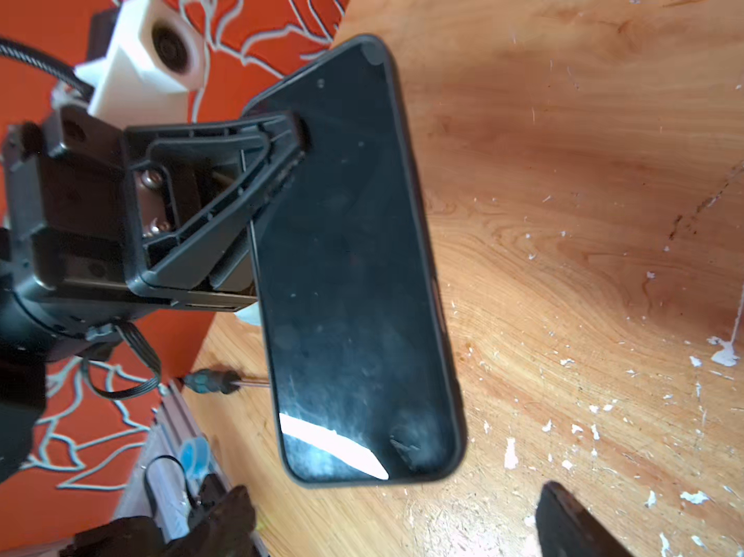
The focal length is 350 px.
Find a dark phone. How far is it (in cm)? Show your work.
Location: (354, 330)
Opposite edges: (318, 60), (378, 481)
Span in the image = sqrt((378 - 318)**2 + (481 - 60)**2) = 425 px
True span ~ 14.2 cm
Distance from the camera = focal length * true span / span in the image = 350 * 14.2 / 425 = 11.7 cm
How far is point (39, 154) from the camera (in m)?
0.133
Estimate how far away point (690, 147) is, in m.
0.234
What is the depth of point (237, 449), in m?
0.449
